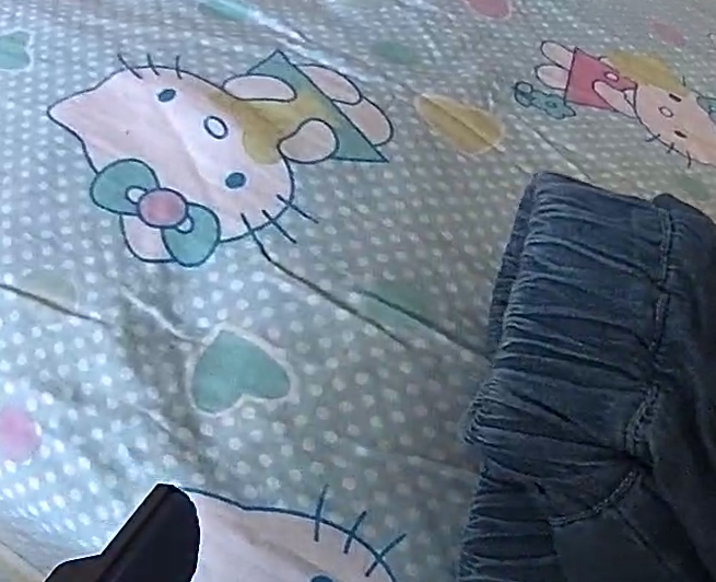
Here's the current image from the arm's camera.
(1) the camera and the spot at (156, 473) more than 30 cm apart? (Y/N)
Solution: N
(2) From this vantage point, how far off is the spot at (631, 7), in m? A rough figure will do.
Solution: 0.36
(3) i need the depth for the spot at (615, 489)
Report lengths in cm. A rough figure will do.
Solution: 13
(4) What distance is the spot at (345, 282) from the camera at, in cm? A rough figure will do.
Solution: 20
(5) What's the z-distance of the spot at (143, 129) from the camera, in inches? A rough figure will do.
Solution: 9
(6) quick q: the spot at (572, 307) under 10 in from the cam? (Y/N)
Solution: Y
